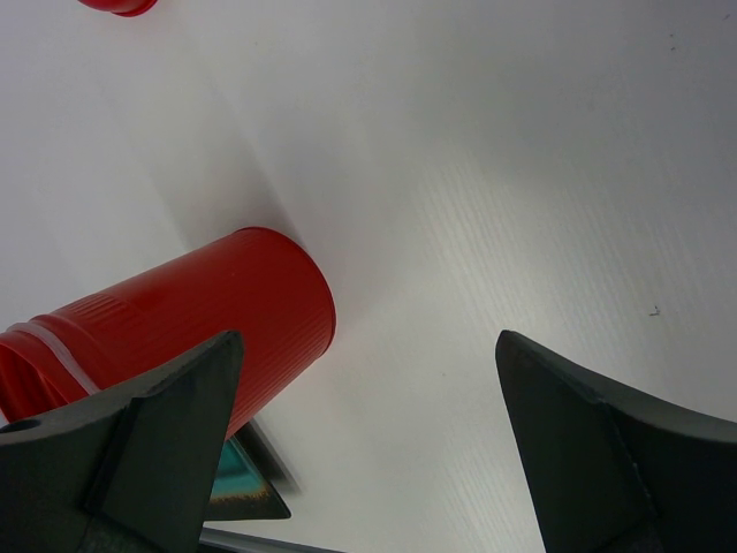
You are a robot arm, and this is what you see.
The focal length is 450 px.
> Does point (x=379, y=32) appear deeper in the image than point (x=302, y=445)? (Y/N)
N
> If I'm looking through this camera, how far away is point (x=5, y=298) in centimetres? Round it.
59cm
> which of point (x=311, y=398) and point (x=197, y=438) does the camera see from farther away
point (x=311, y=398)
> Kindly provide the distance between point (x=81, y=29) and point (x=302, y=445). Use centimetres. Round it.
35cm
> what depth is point (x=81, y=29) at
Use centimetres. Round it.
31cm
> how far away is point (x=67, y=20) from the camera in this shot
Use centimetres. Round it.
31cm
> Measure point (x=67, y=20) to point (x=311, y=398), straight line. Use centimetres. Round it.
32cm
> How far is point (x=379, y=32) from point (x=197, y=438) in centimetres? Round it.
19cm
